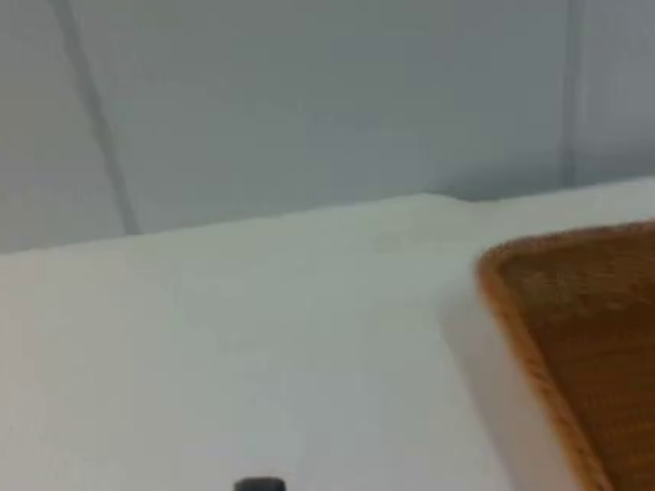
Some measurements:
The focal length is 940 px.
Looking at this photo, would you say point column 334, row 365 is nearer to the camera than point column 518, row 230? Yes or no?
yes

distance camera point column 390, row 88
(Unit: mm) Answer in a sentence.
Point column 390, row 88 sits about 815 mm away.

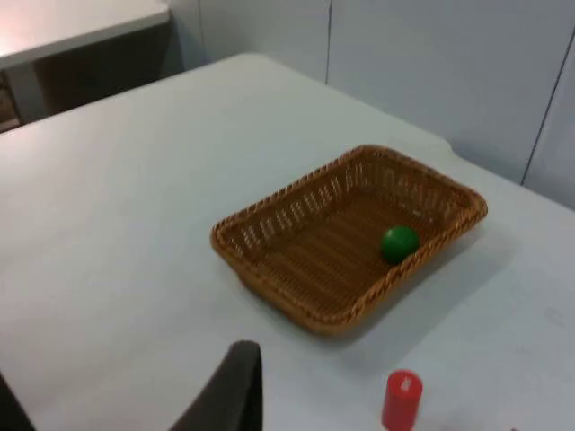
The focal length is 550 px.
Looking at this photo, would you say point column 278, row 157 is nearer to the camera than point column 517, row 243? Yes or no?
no

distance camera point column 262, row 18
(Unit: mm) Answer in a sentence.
Point column 262, row 18 sits about 1060 mm away.

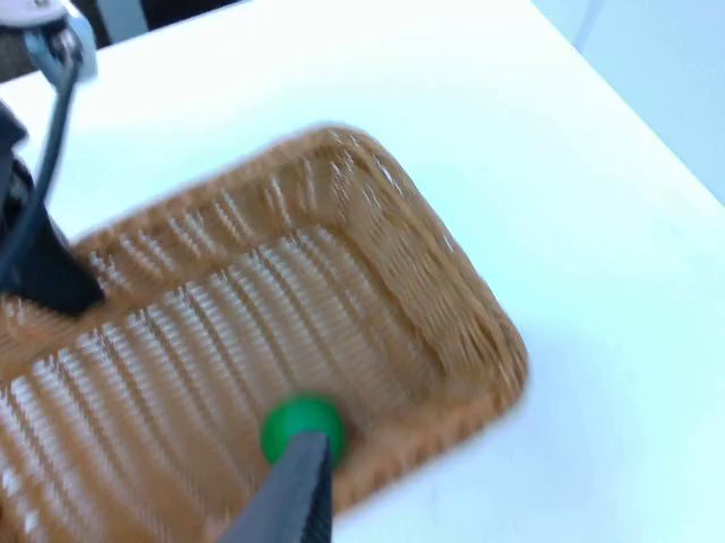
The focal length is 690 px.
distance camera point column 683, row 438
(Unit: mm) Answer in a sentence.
Point column 683, row 438 sits about 515 mm away.

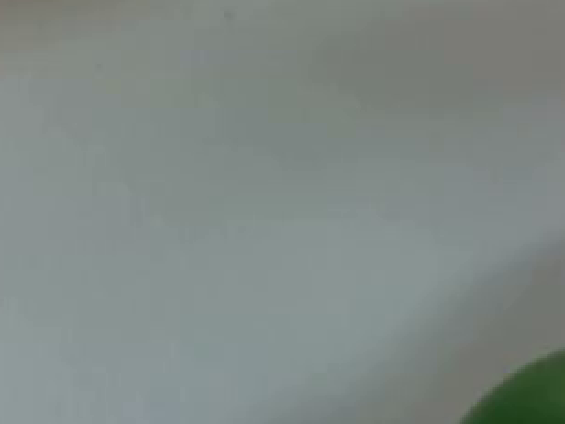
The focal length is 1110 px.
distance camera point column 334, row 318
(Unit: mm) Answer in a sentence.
Point column 334, row 318 sits about 190 mm away.

